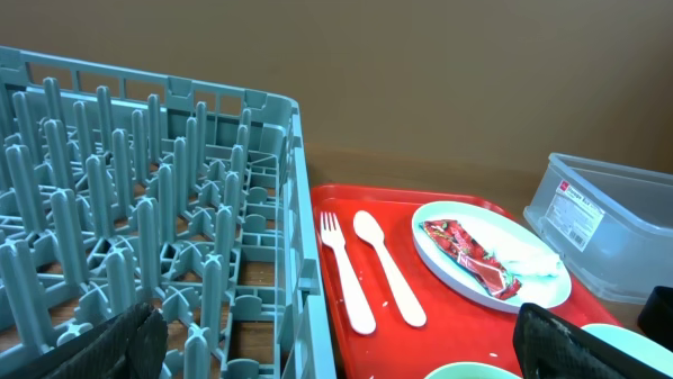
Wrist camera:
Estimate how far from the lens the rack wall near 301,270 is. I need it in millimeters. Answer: ~225 mm
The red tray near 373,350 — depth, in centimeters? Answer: ~28.7 cm
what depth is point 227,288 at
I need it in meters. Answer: ~0.291 m
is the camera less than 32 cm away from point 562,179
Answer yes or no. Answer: No
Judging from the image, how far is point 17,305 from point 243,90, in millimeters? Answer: ~332 mm
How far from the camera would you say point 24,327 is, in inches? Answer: ~8.4 in
